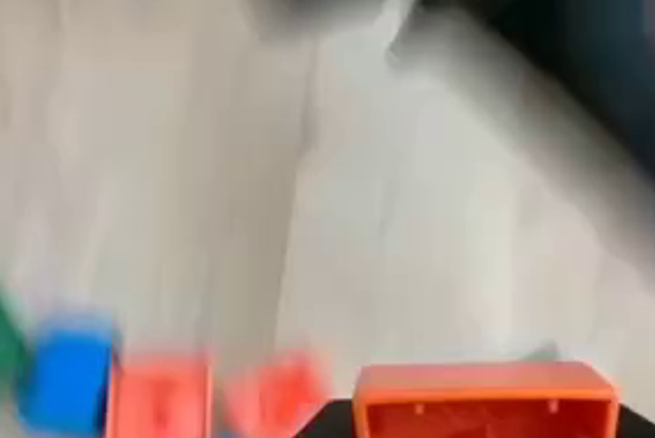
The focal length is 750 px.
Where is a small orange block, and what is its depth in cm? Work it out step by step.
Pixel: (158, 429)
Endpoints: (109, 414), (209, 414)
Apparent size = 209 - 109 = 100 px
Actual size ≈ 3.1 cm
Depth = focal length × actual size / apparent size = 750 × 3.1 / 100 = 23.2 cm
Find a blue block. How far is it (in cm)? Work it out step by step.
Pixel: (65, 385)
Endpoints: (59, 433), (72, 327)
Apparent size = √((72 - 59)² + (433 - 327)²) = 107 px
Actual size ≈ 3.3 cm
Depth = focal length × actual size / apparent size = 750 × 3.3 / 107 = 23.1 cm
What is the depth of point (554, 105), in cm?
14.5
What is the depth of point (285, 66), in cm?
31.5
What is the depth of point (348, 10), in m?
0.332
